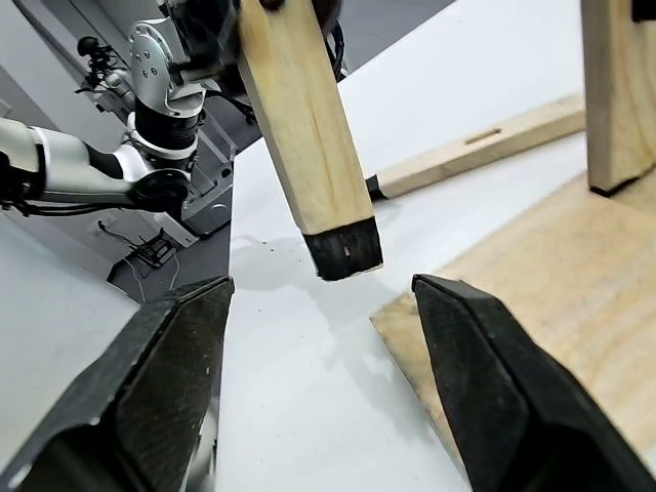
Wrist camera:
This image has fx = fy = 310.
If you measured straight from the spot at pixel column 269, row 421 to the spot at pixel column 233, row 465 with a ruler, what would you get?
Answer:
0.042 m
what depth is the spot at pixel column 30, row 161 at
Answer:
0.267 m
From this vantage point, how far off is the spot at pixel column 269, row 421?
Answer:
0.258 m
What depth does the camera see the spot at pixel column 444, row 171 at?
Answer:
0.312 m
So how far away from us is the spot at pixel column 346, row 458 in this picture?
Answer:
0.211 m
the spot at pixel column 643, row 60 further from lens than the spot at pixel column 233, row 465
Answer:
Nope
How far is it from the spot at pixel column 346, row 458 over to the spot at pixel column 428, row 164?
Answer:
0.272 m
